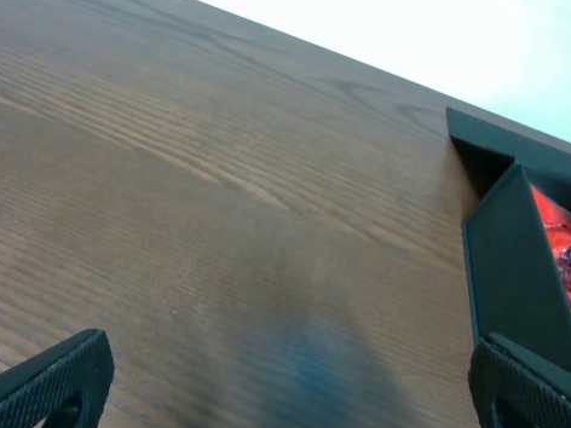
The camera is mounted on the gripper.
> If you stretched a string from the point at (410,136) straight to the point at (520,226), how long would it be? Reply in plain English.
About 20.5 centimeters.
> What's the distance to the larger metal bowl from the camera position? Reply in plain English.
There isn't a larger metal bowl in this view.
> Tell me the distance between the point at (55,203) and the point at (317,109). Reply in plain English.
Looks like 28.5 centimeters.
